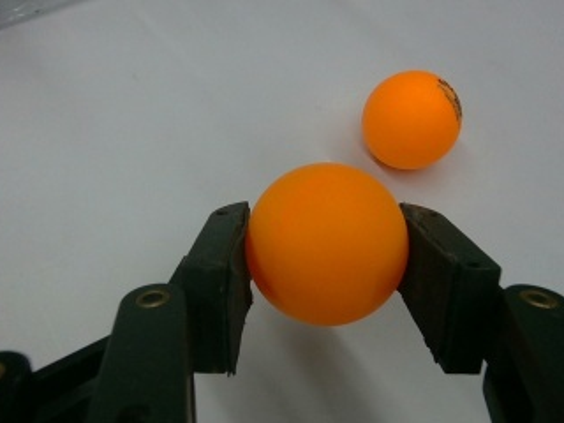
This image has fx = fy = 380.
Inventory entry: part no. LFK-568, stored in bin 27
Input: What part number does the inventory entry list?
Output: LFK-568
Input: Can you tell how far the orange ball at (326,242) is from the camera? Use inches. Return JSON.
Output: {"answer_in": 2.7}
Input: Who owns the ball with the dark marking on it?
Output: The photo can't tell me who owns it.
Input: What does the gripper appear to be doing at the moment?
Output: Gripping an orange ball
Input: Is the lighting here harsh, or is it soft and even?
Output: It looks fairly soft and even, with only faint shadows on the pale surface.
